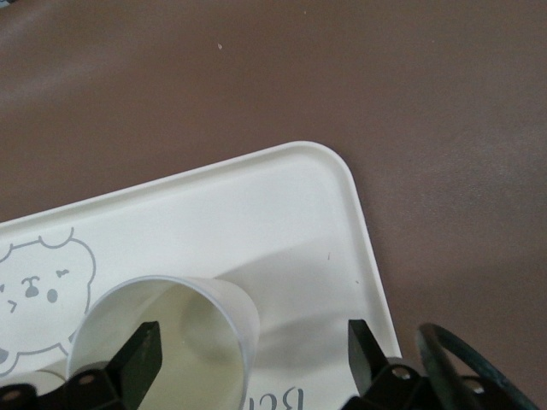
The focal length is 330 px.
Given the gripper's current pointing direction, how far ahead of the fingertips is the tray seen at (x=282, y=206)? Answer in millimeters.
57 mm
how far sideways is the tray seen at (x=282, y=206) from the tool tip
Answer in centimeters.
right by 1.6 cm
